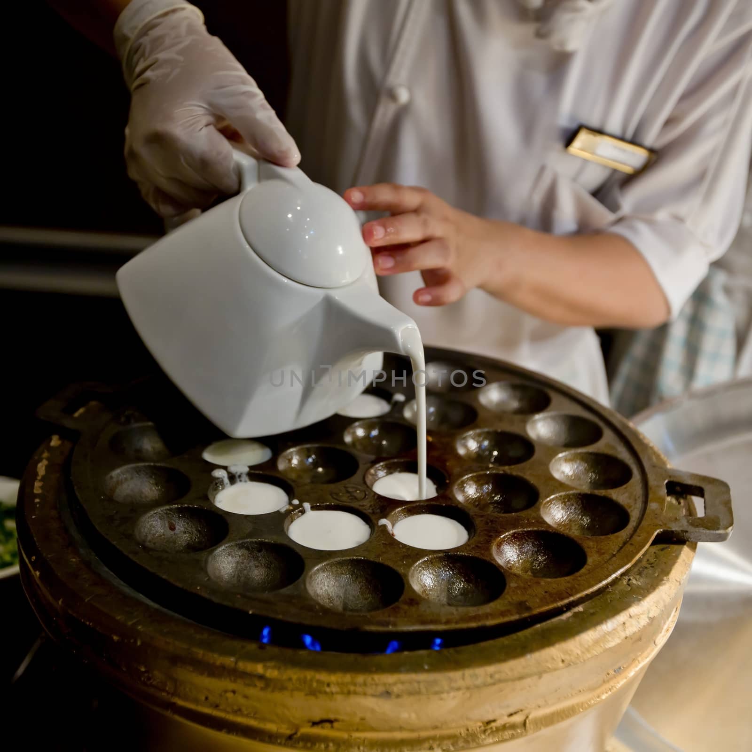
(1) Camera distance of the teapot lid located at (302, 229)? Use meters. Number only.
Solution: 0.595
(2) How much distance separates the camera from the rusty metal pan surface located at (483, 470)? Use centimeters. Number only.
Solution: 66.4
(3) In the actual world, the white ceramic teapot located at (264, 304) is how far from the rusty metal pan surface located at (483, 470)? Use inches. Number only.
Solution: 6.8
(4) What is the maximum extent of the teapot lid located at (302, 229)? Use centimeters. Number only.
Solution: 7.6
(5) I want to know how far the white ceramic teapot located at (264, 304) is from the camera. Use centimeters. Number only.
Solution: 60.1
